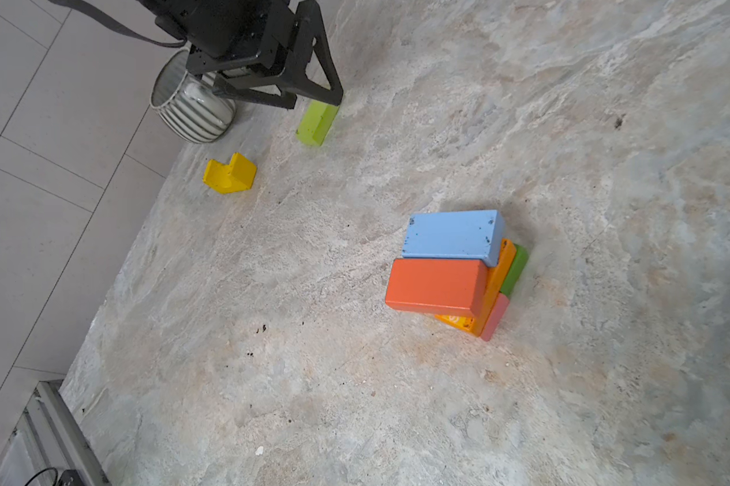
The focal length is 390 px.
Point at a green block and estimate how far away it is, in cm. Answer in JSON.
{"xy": [523, 252], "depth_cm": 24.8}
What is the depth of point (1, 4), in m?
0.476
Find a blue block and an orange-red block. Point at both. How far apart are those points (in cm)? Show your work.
Blue block: pixel (441, 235), depth ≈ 24.3 cm
Orange-red block: pixel (434, 286), depth ≈ 23.5 cm
Difference in the image plane ≈ 3.0 cm
Depth difference = 24.3 − 23.5 = 0.8 cm
Total distance = √(difference in the image plane² + depth difference²) = √(3.0² + 0.8²) = 3.1 cm
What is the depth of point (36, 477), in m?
0.477
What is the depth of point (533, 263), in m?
0.254
